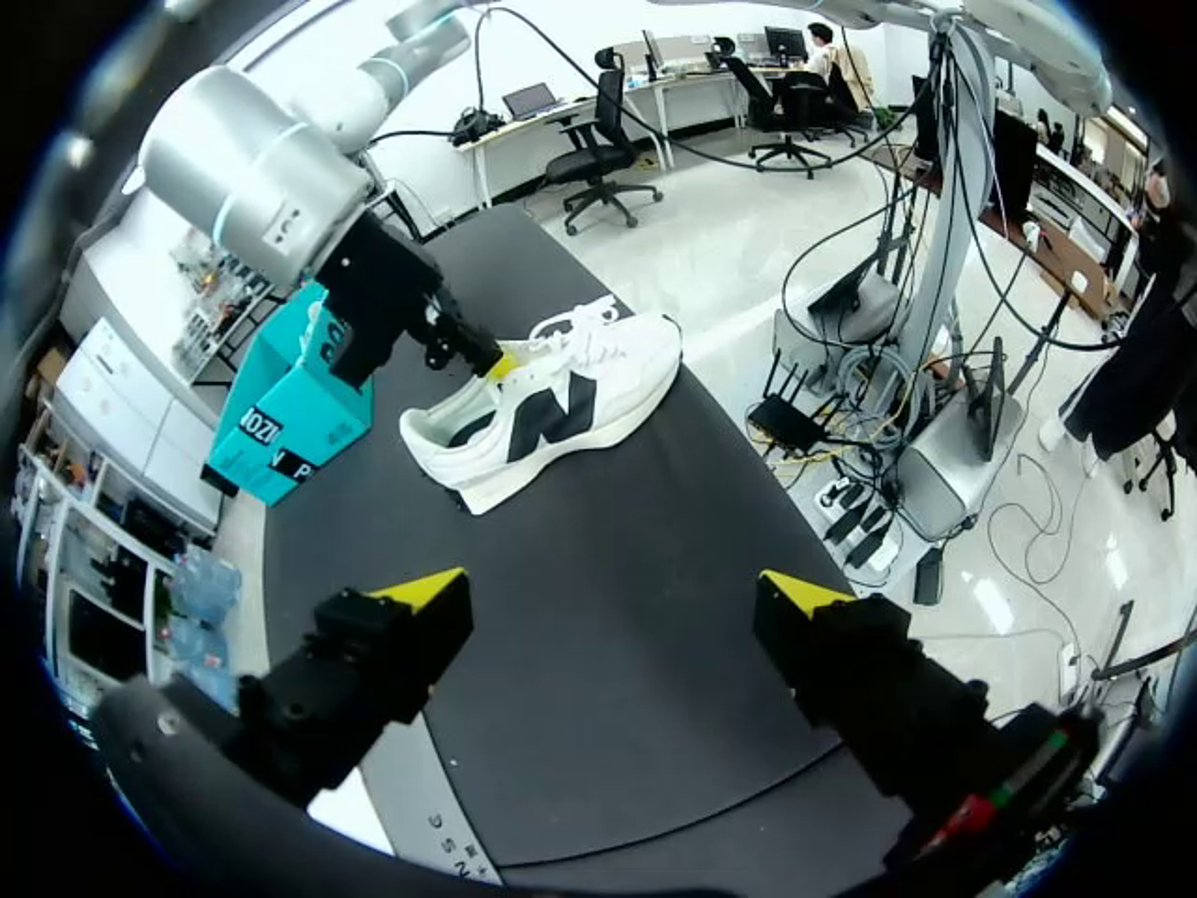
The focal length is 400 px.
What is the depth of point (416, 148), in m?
2.17
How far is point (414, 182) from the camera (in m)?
2.38
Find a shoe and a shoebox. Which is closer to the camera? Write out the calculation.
Shoe: pixel (591, 382), depth ≈ 36.1 cm
Shoebox: pixel (292, 416), depth ≈ 42.3 cm
Compare the depths: 36.1 < 42.3
Closer to the camera: shoe
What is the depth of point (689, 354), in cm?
146.1
